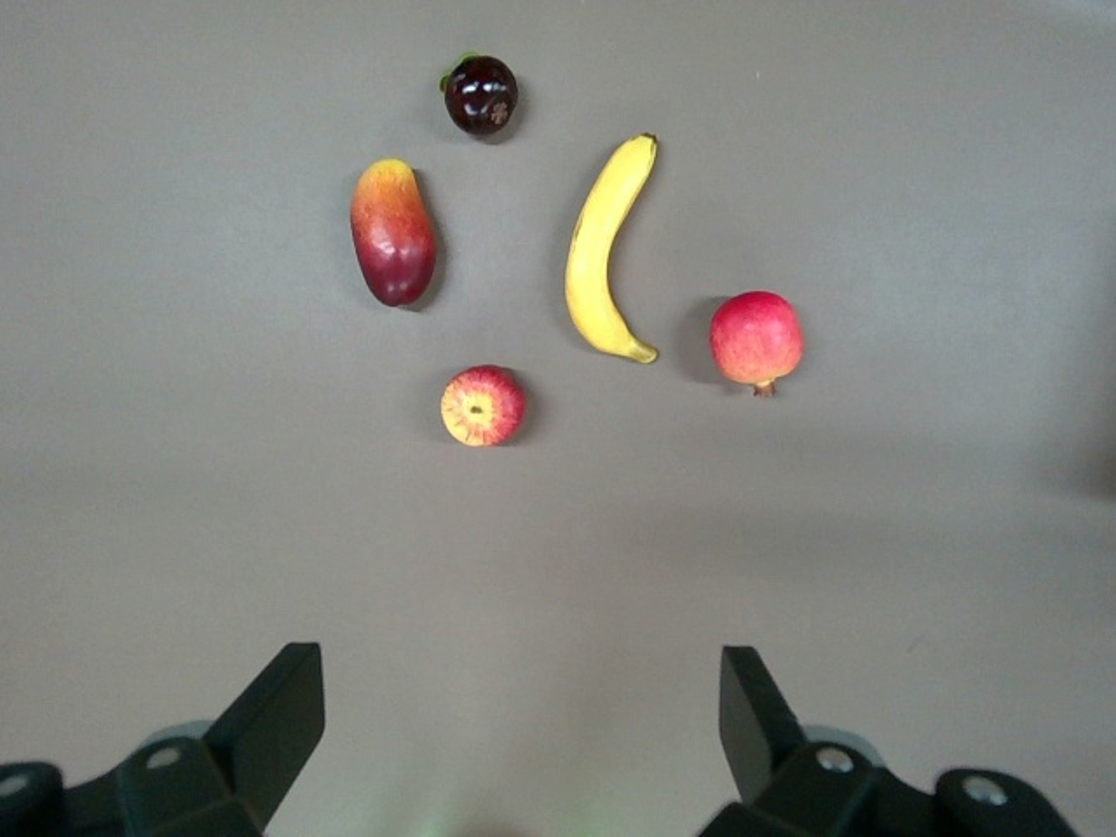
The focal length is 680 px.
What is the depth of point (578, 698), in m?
0.67
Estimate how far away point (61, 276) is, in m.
0.63
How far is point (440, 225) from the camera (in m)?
0.61
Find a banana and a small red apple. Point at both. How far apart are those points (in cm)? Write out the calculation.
Banana: pixel (621, 178), depth ~ 55.9 cm
Small red apple: pixel (482, 400), depth ~ 56.4 cm
Gap across the image ~ 21.7 cm
Depth gap = 56.4 - 55.9 = 0.5 cm
Distance = sqrt(gap across the image**2 + depth gap**2) = sqrt(21.7**2 + 0.5**2) = 21.7 cm
